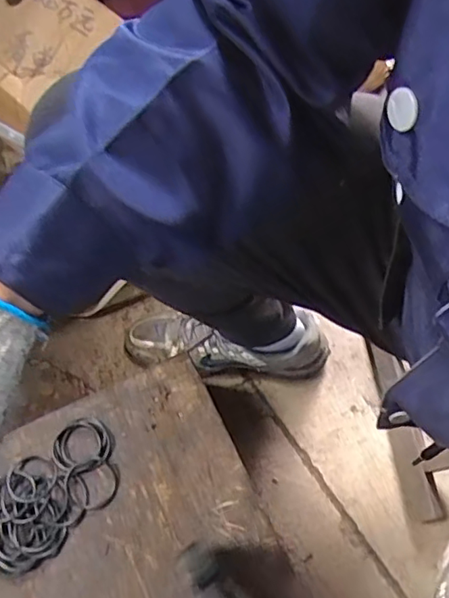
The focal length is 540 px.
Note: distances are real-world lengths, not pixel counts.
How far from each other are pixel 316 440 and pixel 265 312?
252 mm

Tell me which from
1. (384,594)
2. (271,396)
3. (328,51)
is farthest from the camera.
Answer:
(271,396)

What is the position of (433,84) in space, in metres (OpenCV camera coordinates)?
(0.073, -0.075, 0.188)

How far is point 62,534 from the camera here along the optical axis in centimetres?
55.9

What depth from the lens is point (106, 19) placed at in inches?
23.15

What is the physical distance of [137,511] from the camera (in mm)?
570

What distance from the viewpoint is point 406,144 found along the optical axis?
0.670ft

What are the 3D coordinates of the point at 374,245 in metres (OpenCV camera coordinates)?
(0.109, -0.039, 0.395)

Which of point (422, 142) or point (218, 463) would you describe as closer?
point (422, 142)

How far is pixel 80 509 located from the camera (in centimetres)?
56.8

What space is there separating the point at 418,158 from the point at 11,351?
0.597ft

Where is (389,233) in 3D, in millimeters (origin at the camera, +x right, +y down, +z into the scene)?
(118, -47, 388)

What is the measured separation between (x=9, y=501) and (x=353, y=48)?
528 millimetres

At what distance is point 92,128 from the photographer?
0.804ft

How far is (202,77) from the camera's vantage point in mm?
256

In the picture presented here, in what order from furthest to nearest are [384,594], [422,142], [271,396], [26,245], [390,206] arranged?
[271,396] > [384,594] > [390,206] > [26,245] > [422,142]

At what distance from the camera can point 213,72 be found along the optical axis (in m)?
0.258

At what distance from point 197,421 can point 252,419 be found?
0.479 ft

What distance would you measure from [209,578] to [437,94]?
1.380ft

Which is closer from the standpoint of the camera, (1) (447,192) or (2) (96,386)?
(1) (447,192)

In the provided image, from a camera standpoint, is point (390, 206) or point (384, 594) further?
point (384, 594)

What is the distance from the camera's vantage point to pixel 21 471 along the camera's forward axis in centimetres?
58.4

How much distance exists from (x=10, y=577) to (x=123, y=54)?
1.691ft
